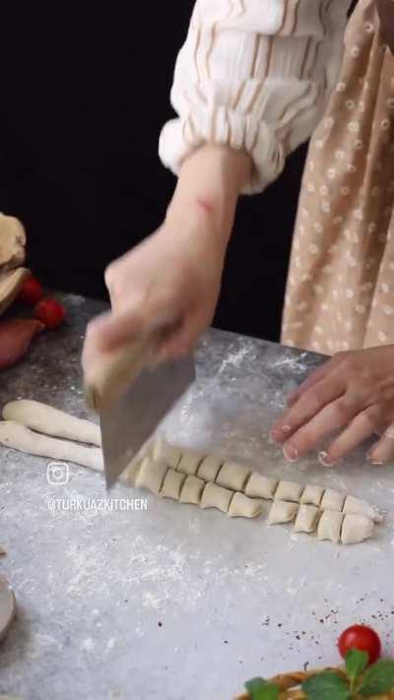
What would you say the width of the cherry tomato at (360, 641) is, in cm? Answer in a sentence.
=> The cherry tomato at (360, 641) is approximately 2.8 cm in width.
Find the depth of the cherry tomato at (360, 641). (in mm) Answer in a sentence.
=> The estimated depth of the cherry tomato at (360, 641) from the camera is 951 mm.
